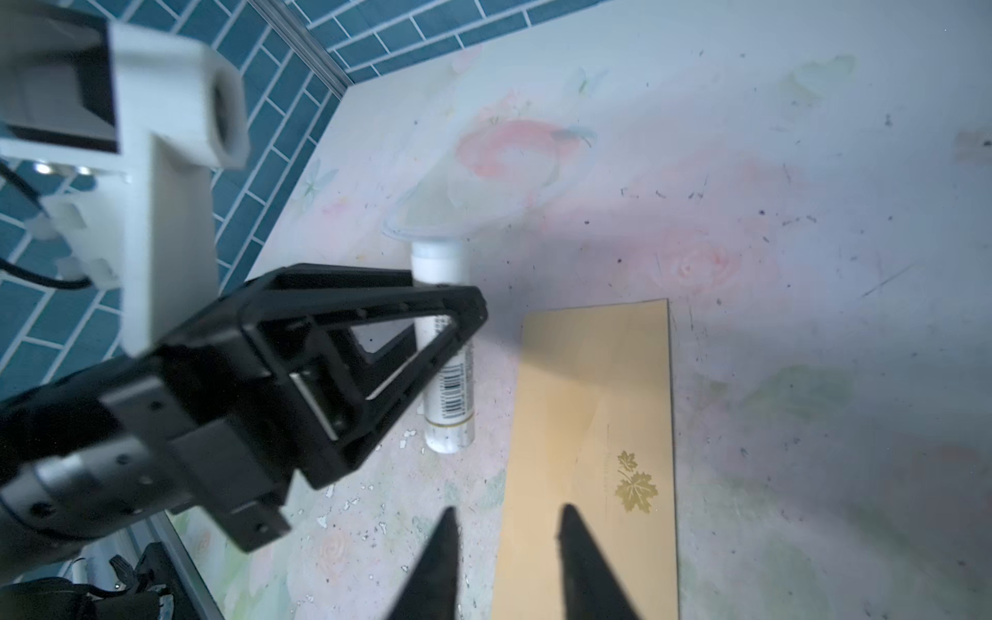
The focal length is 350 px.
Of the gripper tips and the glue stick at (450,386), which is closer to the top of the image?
The glue stick at (450,386) is nearer the top of the image than the gripper tips.

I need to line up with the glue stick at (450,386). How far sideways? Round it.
Just about 1in to the left.

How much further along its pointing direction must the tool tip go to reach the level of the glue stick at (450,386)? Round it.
3in more.

